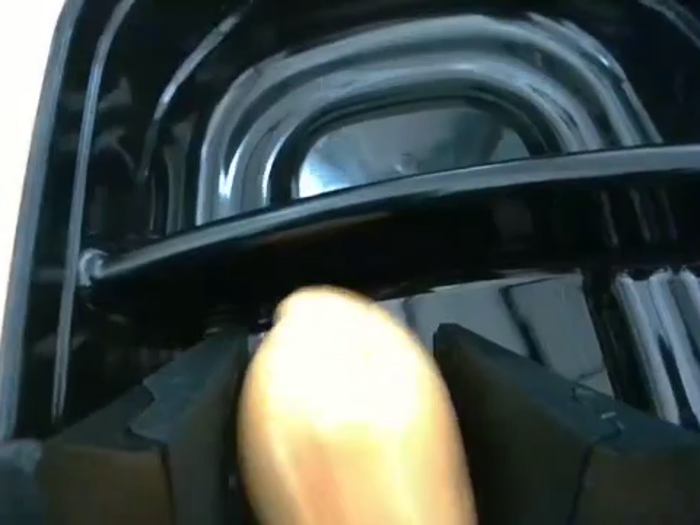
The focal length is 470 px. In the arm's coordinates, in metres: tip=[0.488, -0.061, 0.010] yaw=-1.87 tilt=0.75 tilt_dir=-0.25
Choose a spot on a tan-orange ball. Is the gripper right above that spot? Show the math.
Tan-orange ball: pixel (343, 409)
Going straight down, the gripper lands at: (346, 348)
Gap right in the picture ~ -0.002 m
Gap up in the picture ~ -0.016 m
Picture right, in the arm's axes = (cos(yaw), sin(yaw)) = (cos(-1.87), sin(-1.87)) = (-0.295, -0.956)
Picture up, in the arm's axes = (-sin(yaw), cos(yaw)) = (0.956, -0.295)
Move = gap right * picture right + gap up * picture up = -0.002 * (-0.295, -0.956) + (-0.016) * (0.956, -0.295) = (-0.015, 0.007) m
Goal = tip + move = (0.488, -0.061) + (-0.015, 0.007) = (0.473, -0.054) m
Length of the move = sqrt((-0.015)**2 + 0.007**2) = 0.017 m
Lined up (within 0.02 m)? 0.017 < 0.02, so yes
